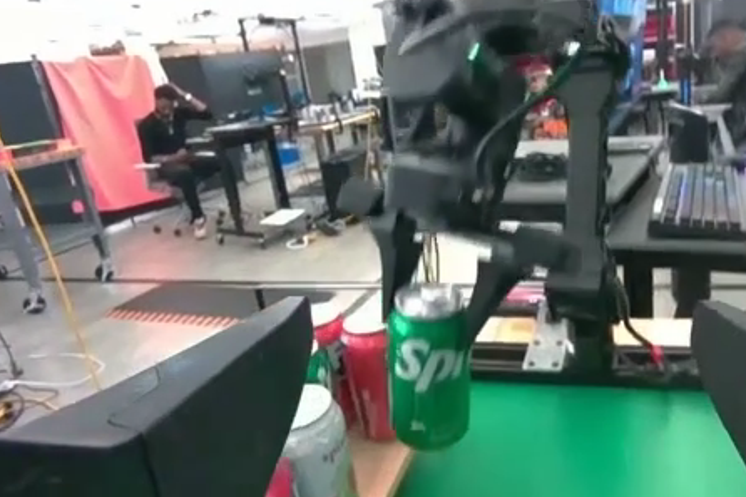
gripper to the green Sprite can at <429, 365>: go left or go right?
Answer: left
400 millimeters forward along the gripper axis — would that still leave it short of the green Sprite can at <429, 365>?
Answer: No
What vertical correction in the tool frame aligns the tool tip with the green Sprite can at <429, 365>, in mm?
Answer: 169 down
